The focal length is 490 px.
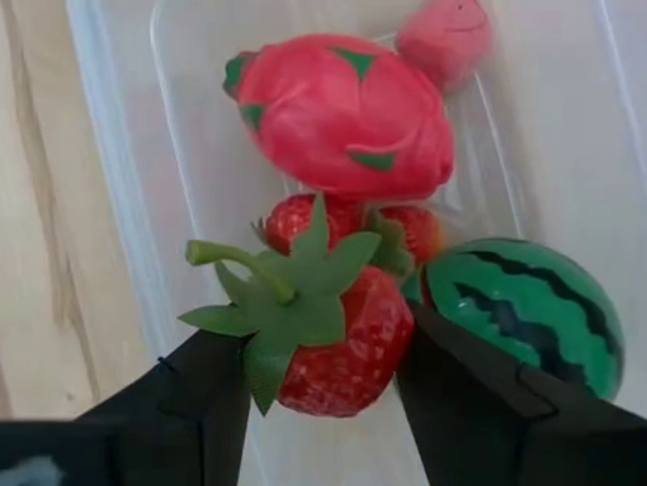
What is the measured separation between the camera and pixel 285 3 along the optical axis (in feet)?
0.597

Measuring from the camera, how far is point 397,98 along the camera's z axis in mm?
136

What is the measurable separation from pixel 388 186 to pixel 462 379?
0.079 metres

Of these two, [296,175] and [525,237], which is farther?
[525,237]

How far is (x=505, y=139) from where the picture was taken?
0.573 ft

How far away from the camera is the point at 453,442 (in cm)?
7.9

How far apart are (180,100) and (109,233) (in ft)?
0.206

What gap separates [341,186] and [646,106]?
107 mm

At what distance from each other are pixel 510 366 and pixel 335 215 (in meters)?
0.080

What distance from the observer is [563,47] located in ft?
0.562

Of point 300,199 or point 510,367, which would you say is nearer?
point 510,367

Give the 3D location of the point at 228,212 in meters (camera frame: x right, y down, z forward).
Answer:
(-0.038, -0.012, 0.191)

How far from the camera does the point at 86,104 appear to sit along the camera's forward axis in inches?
7.70

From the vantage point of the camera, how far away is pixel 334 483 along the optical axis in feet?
0.635

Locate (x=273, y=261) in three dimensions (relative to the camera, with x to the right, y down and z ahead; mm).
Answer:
(-10, 4, 95)

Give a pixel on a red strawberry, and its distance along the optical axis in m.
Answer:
[341, 341], 0.082 m

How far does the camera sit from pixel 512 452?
2.50 inches

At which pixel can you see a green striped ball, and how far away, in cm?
[522, 313], 12.2 cm

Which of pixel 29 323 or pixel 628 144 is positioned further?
pixel 29 323
